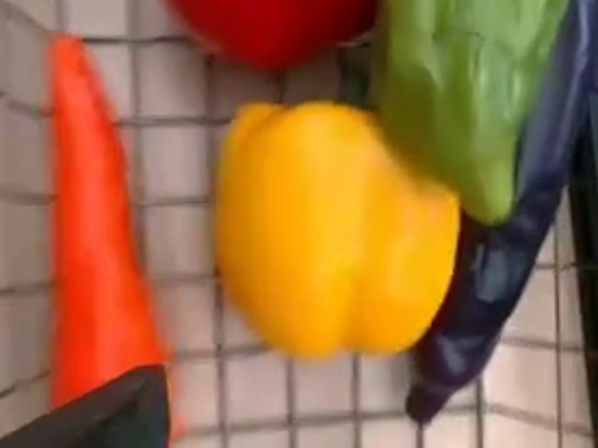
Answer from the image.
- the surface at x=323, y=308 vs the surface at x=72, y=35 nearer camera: the surface at x=323, y=308
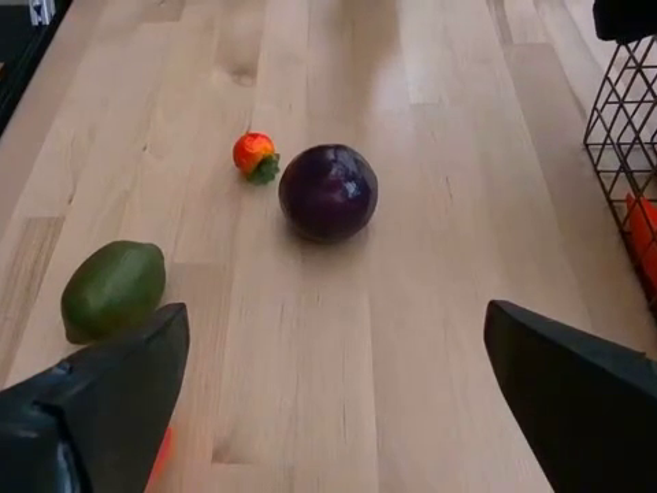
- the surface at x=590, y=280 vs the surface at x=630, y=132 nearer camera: the surface at x=590, y=280
